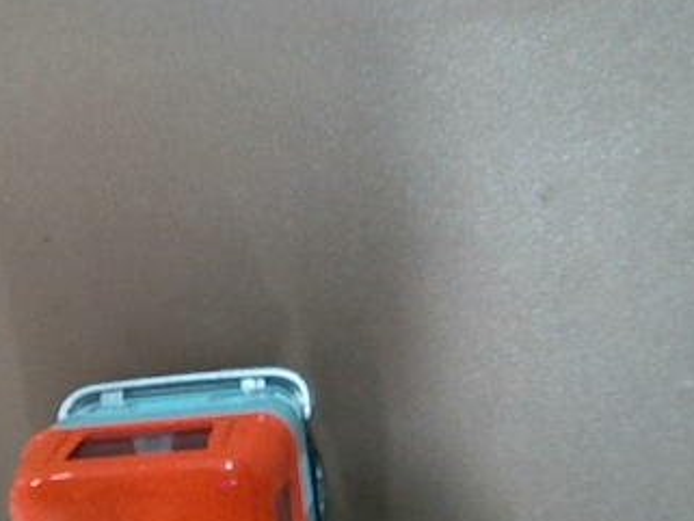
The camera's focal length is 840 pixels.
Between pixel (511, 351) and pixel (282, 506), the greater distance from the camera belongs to pixel (511, 351).
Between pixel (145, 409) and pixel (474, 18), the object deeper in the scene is pixel (474, 18).
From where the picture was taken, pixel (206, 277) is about 6.6 in away.
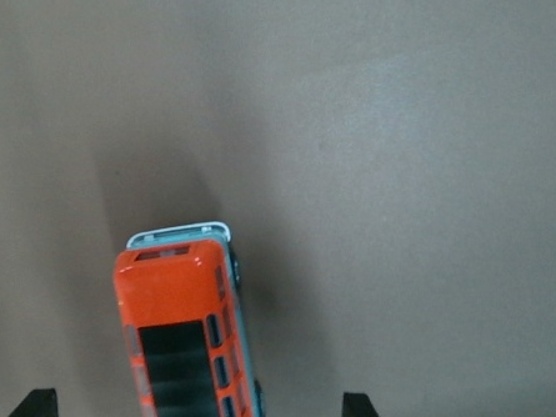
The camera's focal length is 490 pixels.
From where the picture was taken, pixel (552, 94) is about 9.1 in away.
